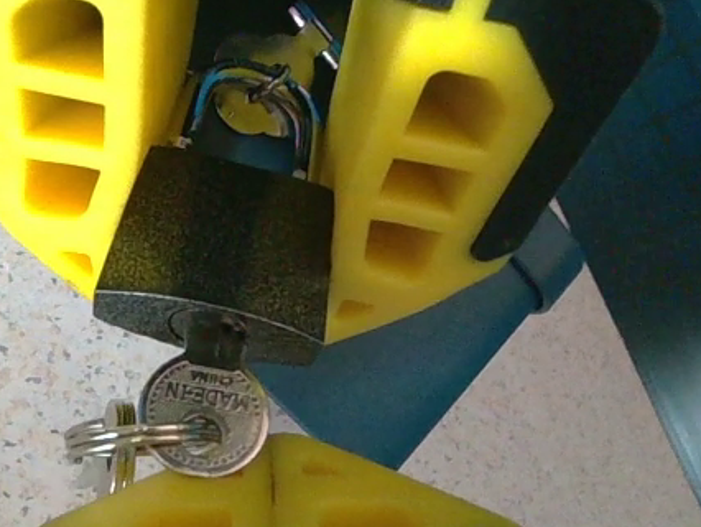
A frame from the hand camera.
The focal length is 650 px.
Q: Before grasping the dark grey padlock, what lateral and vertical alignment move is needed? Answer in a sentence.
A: Go 0.6 cm to the left and 3.6 cm up.
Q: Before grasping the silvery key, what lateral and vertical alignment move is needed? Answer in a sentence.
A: Go 0.9 cm to the left and 1.9 cm up.
